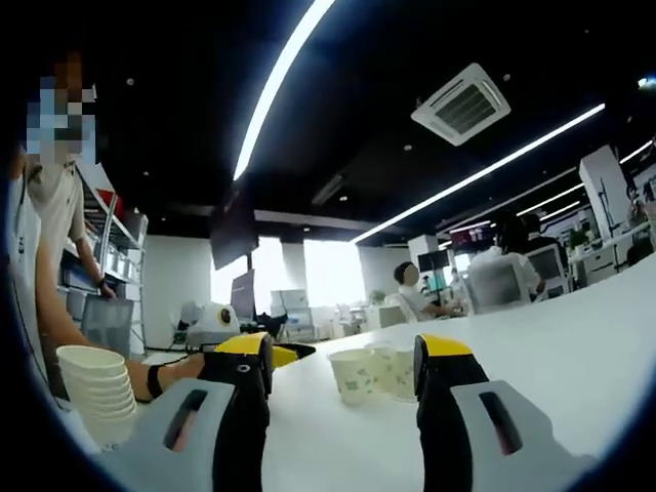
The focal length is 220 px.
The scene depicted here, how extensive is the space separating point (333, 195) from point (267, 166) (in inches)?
55.76

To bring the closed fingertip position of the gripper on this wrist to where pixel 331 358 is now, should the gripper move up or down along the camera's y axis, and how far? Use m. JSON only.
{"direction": "down", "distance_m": 0.139}

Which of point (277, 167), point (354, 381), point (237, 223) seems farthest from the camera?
point (277, 167)

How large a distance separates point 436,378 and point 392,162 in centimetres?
341.8

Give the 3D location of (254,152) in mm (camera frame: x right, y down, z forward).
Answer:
(-1149, -1163, 2627)

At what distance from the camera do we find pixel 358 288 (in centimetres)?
586.6

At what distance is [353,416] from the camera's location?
224mm

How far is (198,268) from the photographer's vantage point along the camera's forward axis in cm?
409.3

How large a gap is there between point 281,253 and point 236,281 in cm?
423.4

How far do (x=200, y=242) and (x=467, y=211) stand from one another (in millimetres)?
6866

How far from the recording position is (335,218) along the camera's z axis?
490.2 centimetres

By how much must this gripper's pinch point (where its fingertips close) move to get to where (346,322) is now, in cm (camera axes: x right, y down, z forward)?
(13.9, 167.1, 409.3)

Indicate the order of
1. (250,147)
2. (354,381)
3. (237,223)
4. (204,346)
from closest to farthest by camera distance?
(204,346), (354,381), (237,223), (250,147)

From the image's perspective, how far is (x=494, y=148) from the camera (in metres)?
2.64

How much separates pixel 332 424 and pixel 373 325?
3967 mm

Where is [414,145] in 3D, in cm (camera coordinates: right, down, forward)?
(106.1, -131.7, 275.6)

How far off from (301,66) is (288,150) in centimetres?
128.3

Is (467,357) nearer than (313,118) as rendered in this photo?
Yes

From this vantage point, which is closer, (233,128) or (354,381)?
(354,381)

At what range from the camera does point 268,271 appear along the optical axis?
16.007ft

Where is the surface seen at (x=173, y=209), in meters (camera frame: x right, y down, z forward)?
(-3.248, -0.556, 3.324)

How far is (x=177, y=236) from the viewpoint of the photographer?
13.321 ft

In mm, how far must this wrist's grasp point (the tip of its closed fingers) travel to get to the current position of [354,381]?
205

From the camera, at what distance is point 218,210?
3.572 feet

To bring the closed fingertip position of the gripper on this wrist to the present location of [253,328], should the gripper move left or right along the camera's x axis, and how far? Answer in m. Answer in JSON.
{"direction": "left", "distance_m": 0.374}

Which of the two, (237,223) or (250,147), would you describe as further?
(250,147)

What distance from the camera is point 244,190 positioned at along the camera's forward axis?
0.86 m
